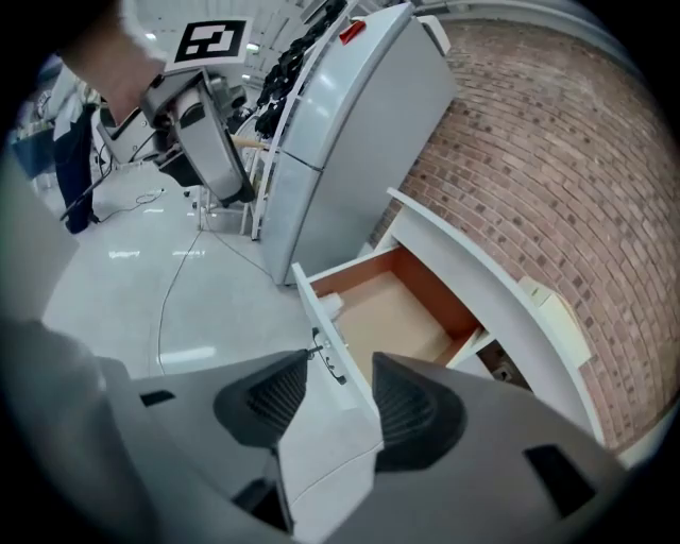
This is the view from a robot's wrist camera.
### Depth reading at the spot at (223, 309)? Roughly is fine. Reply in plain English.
673 millimeters or so.

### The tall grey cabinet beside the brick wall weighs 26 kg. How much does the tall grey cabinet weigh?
26 kg.

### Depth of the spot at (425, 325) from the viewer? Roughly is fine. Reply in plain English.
371 millimeters, roughly.

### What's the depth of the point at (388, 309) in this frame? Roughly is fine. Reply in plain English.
Somewhere near 399 millimeters.

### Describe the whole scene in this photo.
A gripper with dark ribbed fingertips is in the foreground of a bright indoor room with a shiny pale floor. Beyond it is a white piece of furniture with its drawer pulled out, next to a tall grey fridge-like cabinet and a brick-patterned wall. Another robotic gripper with a black-and-white square marker and a person in dark trousers can be seen on the left.

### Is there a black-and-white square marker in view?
Yes, there is a black-and-white square marker near the top.

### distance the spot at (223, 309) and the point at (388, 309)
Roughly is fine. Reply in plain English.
About 751 millimeters.

